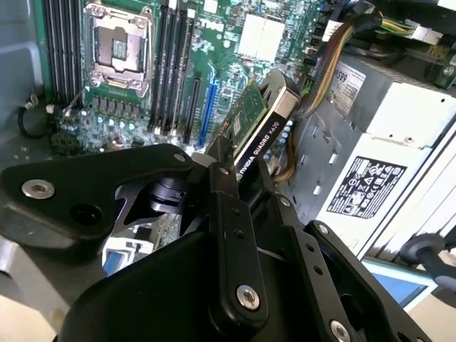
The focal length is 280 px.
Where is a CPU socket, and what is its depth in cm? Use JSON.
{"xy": [119, 55], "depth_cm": 33.1}
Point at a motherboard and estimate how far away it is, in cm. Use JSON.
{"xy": [167, 67], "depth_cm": 33.7}
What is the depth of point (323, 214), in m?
0.278
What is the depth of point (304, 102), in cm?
28.7
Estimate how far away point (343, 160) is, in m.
0.254
